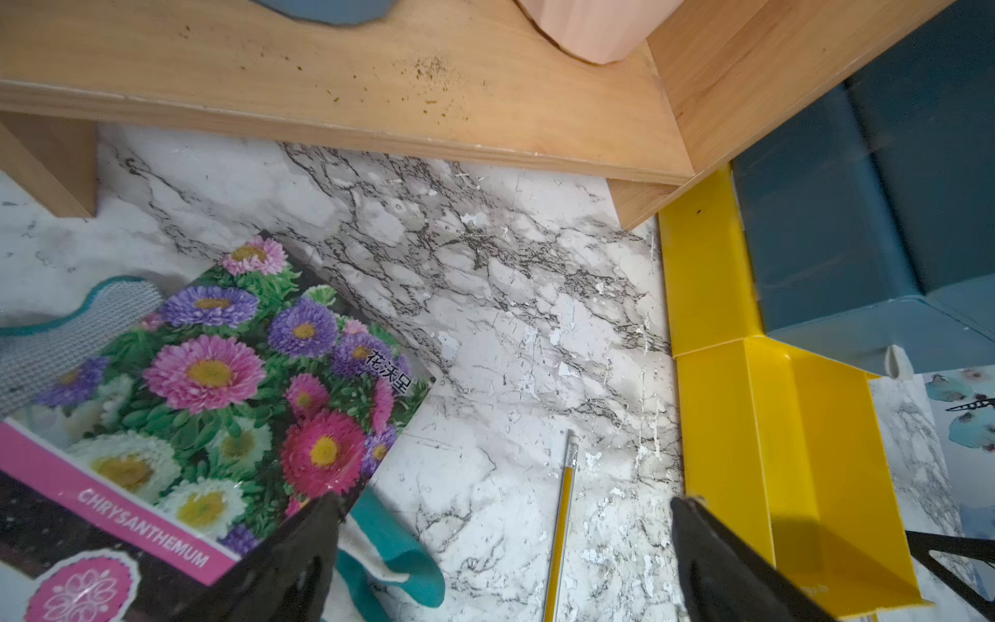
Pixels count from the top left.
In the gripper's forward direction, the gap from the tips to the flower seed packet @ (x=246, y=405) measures 5.3 centimeters.
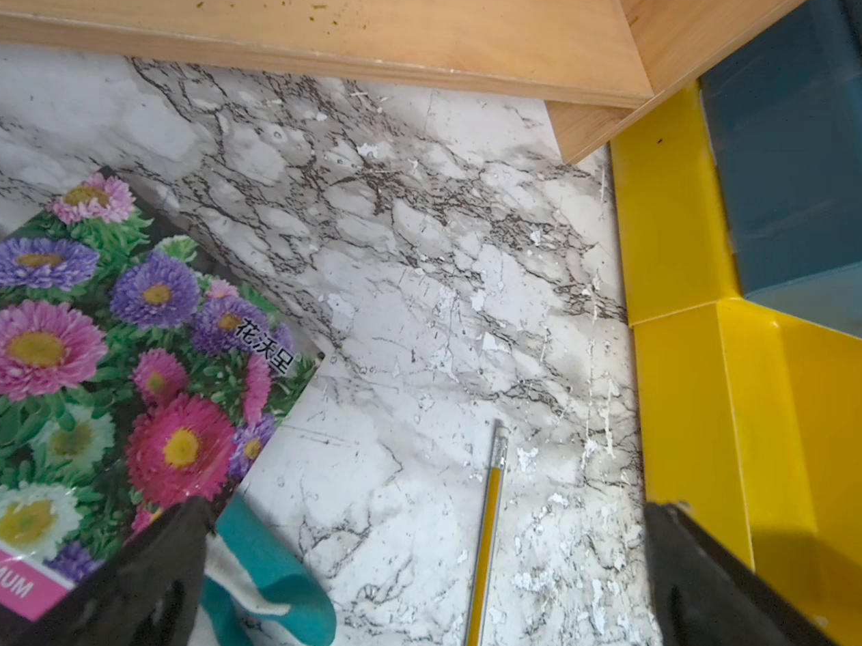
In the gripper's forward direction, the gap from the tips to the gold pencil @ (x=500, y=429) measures 11.8 centimeters.
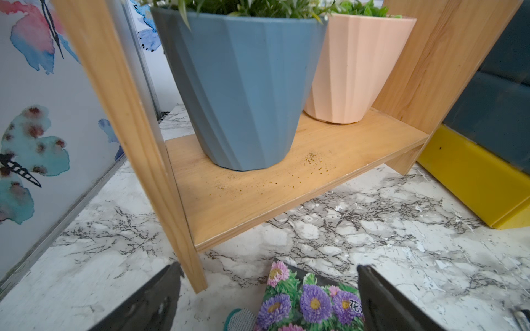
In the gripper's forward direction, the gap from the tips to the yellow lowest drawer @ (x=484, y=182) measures 15.0 centimeters.
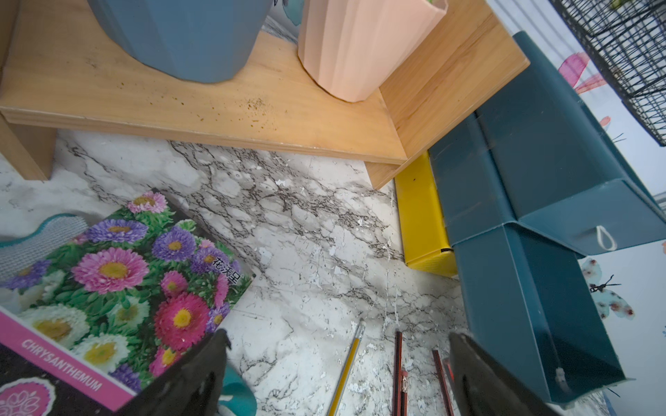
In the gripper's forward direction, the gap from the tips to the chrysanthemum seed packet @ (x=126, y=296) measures 5.5 centimeters.
